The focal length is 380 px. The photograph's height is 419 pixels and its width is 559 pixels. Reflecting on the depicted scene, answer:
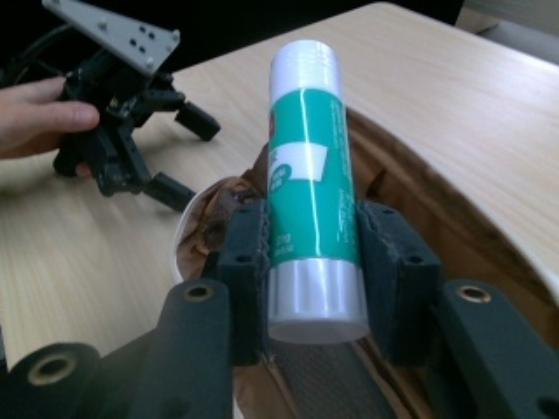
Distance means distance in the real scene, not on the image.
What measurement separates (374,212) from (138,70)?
0.736ft

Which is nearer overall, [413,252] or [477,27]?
[413,252]

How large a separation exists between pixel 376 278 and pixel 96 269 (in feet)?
0.84

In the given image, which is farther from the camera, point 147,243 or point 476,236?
point 147,243

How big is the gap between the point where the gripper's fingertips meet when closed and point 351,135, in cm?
11.4

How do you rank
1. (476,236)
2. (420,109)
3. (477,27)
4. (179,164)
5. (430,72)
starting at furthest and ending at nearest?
(477,27)
(430,72)
(420,109)
(179,164)
(476,236)

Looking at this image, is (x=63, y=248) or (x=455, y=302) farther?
(x=63, y=248)

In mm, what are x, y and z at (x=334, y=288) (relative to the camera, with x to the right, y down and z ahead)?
(12, 17, 83)

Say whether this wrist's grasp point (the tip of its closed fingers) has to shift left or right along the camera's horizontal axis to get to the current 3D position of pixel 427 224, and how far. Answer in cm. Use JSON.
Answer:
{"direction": "right", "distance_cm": 6.3}

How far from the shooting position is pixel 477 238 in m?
0.16

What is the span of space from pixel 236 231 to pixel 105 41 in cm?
22.0

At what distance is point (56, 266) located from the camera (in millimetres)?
287

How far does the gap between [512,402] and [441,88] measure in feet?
1.43

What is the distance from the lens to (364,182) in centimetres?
20.8

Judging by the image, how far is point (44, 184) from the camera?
0.35 m

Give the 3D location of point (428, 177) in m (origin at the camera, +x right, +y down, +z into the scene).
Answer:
(0.070, -0.015, 0.177)

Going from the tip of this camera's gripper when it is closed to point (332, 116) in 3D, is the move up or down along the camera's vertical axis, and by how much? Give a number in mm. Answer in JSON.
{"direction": "up", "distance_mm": 37}

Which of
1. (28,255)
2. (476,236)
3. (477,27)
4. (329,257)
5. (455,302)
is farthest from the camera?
(477,27)

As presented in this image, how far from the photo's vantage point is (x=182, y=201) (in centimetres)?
29.5

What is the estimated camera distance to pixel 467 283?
73 mm

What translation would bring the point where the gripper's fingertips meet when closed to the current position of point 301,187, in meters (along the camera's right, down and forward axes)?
(-0.003, -0.012, -0.015)

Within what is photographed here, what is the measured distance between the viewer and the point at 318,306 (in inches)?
3.16

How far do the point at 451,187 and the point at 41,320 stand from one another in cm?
26.9

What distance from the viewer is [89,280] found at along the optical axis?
0.910 ft

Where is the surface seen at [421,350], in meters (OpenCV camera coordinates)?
(0.029, 0.029, 0.078)

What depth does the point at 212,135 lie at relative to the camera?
1.221 feet

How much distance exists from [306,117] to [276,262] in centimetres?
5.1
